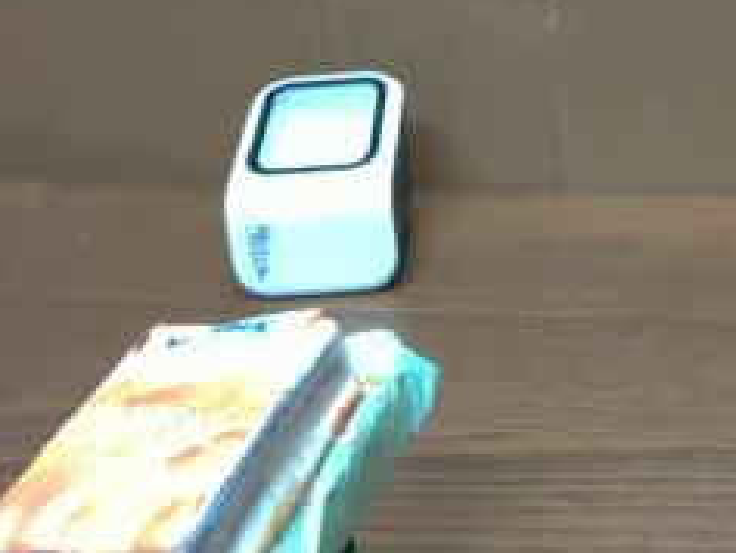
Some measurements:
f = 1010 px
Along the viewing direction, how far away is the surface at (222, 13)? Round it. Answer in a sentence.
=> Looking through the camera, the surface at (222, 13) is about 68 centimeters away.
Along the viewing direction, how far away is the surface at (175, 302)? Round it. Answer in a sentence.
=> By my estimate, the surface at (175, 302) is 58 centimeters from the camera.
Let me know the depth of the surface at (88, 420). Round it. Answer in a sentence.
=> The surface at (88, 420) appears at a camera distance of 24 centimeters.
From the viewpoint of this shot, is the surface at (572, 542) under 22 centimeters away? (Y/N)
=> N
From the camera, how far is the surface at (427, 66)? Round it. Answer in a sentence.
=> Along the camera's viewing axis, the surface at (427, 66) is 64 centimeters out.
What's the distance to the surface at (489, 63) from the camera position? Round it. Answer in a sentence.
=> Looking through the camera, the surface at (489, 63) is about 62 centimeters away.
